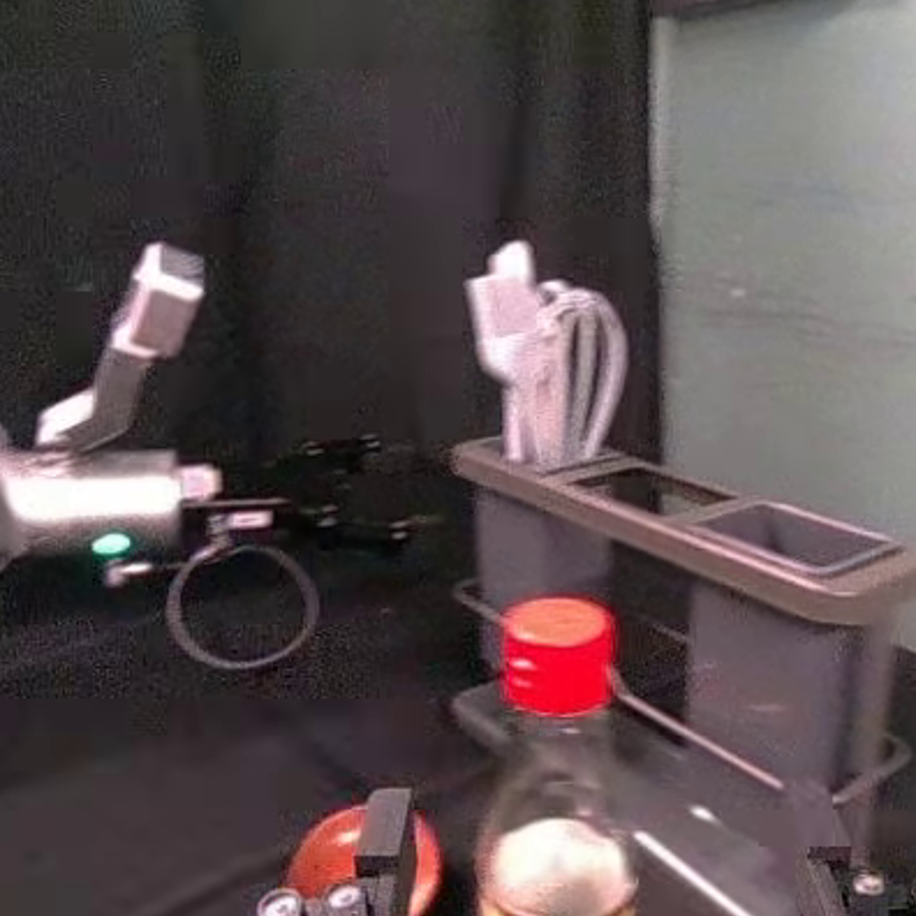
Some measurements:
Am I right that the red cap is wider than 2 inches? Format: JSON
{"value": false}
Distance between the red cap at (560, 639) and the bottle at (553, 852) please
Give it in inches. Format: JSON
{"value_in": 2.4}
